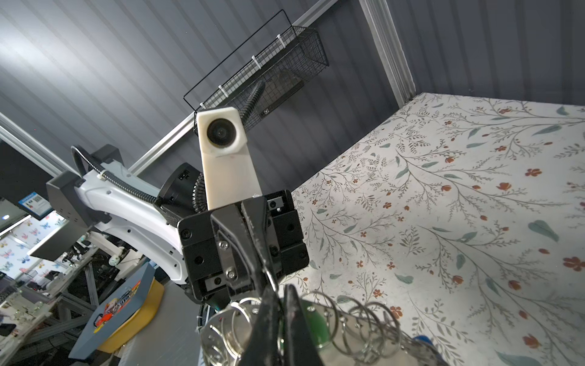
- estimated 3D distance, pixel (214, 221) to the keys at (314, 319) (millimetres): 89
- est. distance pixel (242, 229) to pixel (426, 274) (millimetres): 321
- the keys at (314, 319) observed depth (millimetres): 111
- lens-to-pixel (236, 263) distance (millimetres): 153
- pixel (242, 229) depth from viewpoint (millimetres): 135
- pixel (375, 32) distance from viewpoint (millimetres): 640
